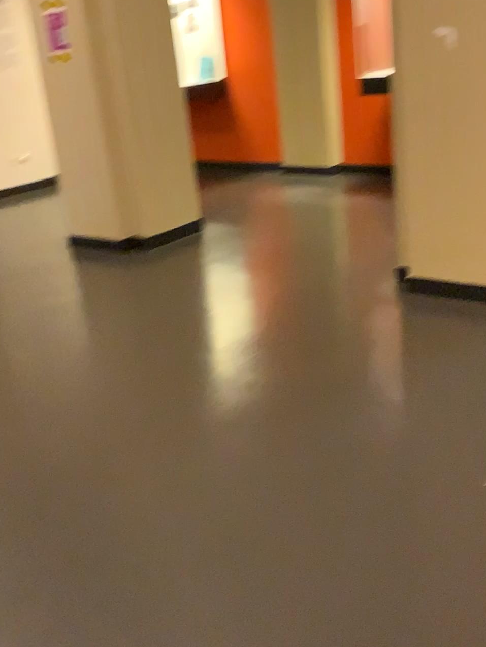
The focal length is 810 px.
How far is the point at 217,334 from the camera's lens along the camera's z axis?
12.8 ft

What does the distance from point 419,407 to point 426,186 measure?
52.0 inches

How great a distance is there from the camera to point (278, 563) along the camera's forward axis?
2249 mm

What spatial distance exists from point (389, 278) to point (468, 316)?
2.40 feet

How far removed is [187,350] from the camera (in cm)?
376

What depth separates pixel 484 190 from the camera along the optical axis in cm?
369

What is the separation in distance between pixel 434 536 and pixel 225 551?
1.92ft

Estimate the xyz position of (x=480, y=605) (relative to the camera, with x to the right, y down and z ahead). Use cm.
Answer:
(58, 69, 201)

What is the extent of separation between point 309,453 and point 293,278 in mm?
1993

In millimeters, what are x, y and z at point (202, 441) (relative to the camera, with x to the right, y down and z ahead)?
(-145, 423, 2930)

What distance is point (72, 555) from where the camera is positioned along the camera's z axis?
2.37m

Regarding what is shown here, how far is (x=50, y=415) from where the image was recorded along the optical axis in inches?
129

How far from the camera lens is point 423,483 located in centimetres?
254

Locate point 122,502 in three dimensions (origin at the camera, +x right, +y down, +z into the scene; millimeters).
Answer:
(-383, 568, 2610)

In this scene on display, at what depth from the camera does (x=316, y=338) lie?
3741 mm

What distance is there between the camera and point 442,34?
357 cm
